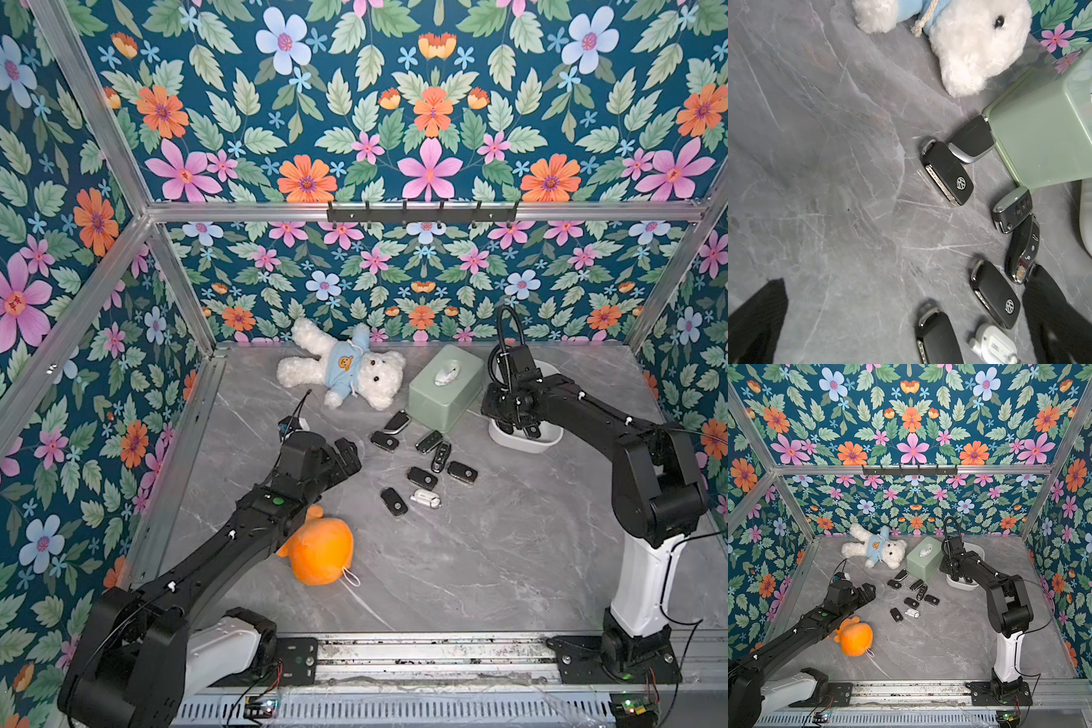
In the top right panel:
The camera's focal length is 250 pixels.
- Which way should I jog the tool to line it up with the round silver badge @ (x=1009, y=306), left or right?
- I'm going with right.
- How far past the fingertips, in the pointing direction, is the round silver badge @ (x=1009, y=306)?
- That'd be 9.4 cm.
